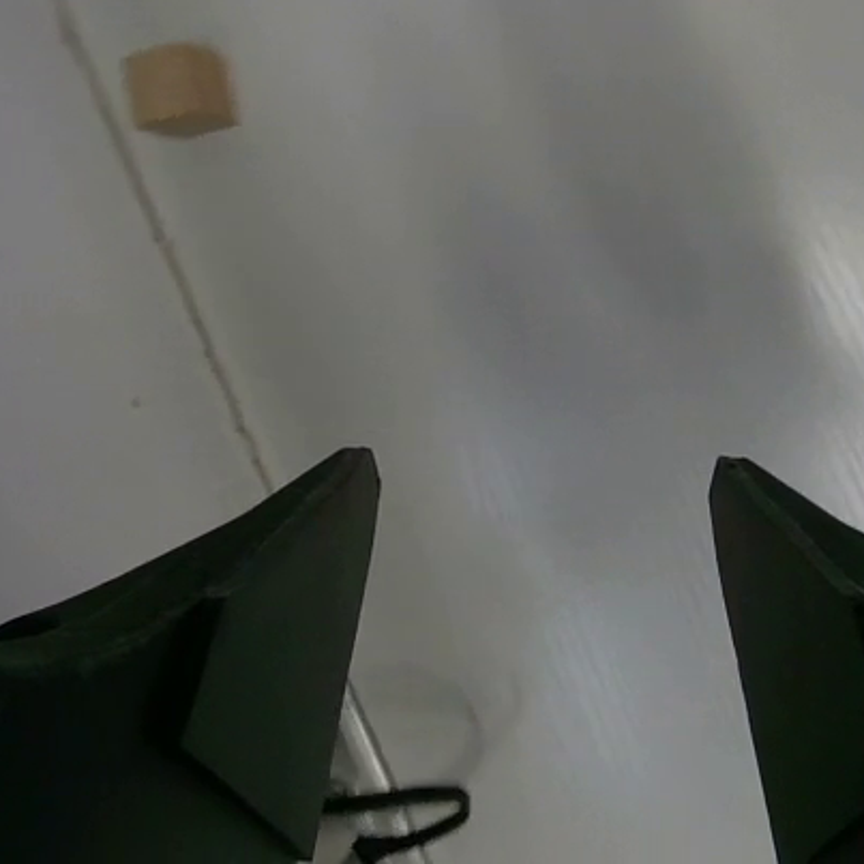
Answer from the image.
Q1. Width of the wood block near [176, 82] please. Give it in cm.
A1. Approximately 4.0 centimetres.

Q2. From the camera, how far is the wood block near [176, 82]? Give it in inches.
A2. Approximately 13.4 inches.

